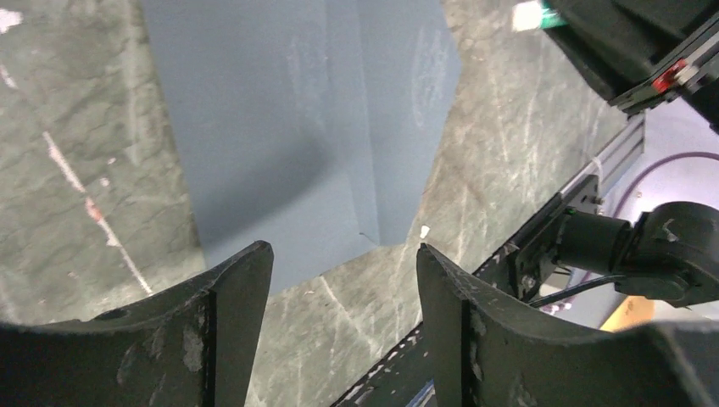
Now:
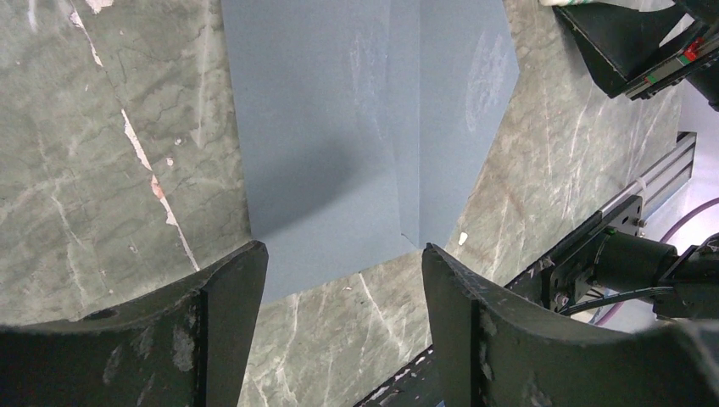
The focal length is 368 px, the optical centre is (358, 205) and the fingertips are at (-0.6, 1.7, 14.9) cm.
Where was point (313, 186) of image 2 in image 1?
[262, 194]
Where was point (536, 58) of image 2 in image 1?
[481, 49]
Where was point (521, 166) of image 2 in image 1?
[477, 156]
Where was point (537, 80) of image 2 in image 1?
[485, 71]
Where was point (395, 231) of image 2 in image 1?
[353, 230]
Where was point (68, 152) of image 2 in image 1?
out of view
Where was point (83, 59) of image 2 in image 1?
out of view
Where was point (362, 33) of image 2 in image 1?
[299, 36]
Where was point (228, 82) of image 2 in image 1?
[160, 96]
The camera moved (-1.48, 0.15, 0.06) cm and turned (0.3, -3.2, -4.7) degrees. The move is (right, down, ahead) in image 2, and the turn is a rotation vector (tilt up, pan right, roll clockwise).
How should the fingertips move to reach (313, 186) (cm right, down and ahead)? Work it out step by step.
In image 1: (262, 194)
Lens distortion: small
Without the rotation = (262, 194) rotated by (-0.3, 3.2, 4.7) degrees = (285, 189)
Disparity in x = 285 - 313 = -28 px
Pixels from centre = 285 - 358 = -73 px
Depth = (focal length * move right - pixels from centre * move ahead) / disparity = (368 * (-1.48) - (-73) * 0.06) / (-28) = (-544.64 - (-4.38)) / (-28) = -540.26 / (-28) = 19.3 cm
Right of the camera = (x - centre x) * depth / focal length = (313 - 358) * 19.3 / 368 = -2.4 cm
Down from the camera = (y - centre y) * depth / focal length = (186 - 205) * 19.3 / 368 = -1.0 cm
Offset = (right, down, depth) - fingertips = (-2.4, -1.0, 19.3) - (-0.6, 1.7, 14.9) = (-1.8, -2.7, 4.4) cm
Is that point where the fingertips would close? no
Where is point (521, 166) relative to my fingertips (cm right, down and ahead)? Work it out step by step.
In image 1: (477, 156)
Lens distortion: small, but the point shifts too little to triangulate reliably
Depth by eye: about 29.7 cm
Right of the camera: about 13.3 cm
Down from the camera: about -3.2 cm
Offset = (right, down, depth) - fingertips = (13.3, -3.2, 29.7) - (-0.6, 1.7, 14.9) = (13.9, -4.9, 14.8) cm
Is that point where the fingertips would close? no
